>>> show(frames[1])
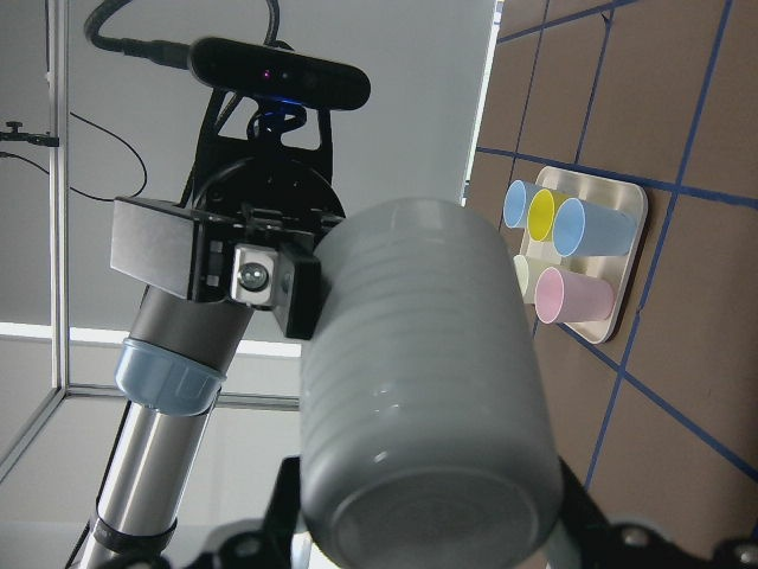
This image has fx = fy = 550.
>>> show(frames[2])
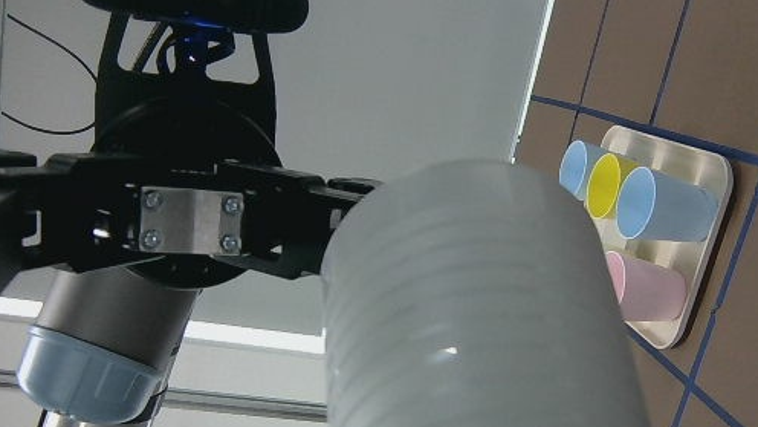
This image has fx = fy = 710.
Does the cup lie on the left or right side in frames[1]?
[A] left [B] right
[B] right

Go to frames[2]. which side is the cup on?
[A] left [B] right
[B] right

